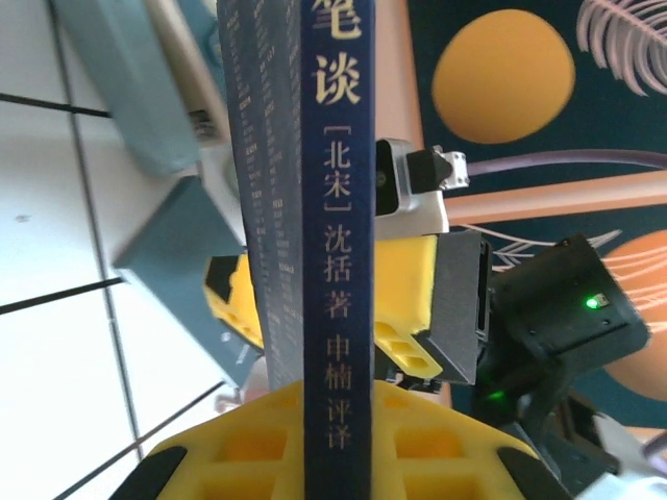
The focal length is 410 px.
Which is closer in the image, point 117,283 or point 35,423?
point 35,423

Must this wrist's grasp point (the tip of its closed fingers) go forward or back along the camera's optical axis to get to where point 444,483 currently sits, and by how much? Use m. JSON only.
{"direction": "back", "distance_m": 0.036}

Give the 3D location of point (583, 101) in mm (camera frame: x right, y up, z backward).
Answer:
(331, 199, -537)

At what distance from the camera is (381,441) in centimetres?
6.6

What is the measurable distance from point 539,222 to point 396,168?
43.9 cm

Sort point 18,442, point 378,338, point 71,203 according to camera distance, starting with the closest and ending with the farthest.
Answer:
1. point 378,338
2. point 18,442
3. point 71,203

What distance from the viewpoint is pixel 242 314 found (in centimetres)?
19.3

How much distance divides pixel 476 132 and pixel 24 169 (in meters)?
0.544

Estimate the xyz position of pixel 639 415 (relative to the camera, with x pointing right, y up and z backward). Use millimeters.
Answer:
(396, -209, -525)

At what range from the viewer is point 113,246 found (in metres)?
0.246

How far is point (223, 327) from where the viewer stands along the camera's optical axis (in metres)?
0.313

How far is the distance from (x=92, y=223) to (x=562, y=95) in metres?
0.576

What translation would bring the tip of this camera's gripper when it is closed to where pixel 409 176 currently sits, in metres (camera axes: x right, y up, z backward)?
(0.040, 0.075, -0.128)

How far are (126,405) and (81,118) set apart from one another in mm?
169

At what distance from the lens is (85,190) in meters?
0.232

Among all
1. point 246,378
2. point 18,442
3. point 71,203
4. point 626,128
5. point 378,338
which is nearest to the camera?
point 378,338

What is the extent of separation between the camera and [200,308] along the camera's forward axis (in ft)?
0.965

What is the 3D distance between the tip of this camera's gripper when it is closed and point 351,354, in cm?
4.5

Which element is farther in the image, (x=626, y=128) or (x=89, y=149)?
(x=626, y=128)

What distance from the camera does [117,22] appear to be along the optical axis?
0.723 ft

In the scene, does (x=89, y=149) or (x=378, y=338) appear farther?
(x=89, y=149)

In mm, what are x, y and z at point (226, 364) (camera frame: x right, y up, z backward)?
(-81, -86, -316)

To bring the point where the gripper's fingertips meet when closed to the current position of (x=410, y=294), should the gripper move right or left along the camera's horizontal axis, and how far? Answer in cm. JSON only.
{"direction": "right", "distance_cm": 2.4}

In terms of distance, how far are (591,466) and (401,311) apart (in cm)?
20.3

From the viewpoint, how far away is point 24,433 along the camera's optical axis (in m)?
0.192

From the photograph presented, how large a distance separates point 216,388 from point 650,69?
2.029ft

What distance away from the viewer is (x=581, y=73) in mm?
534
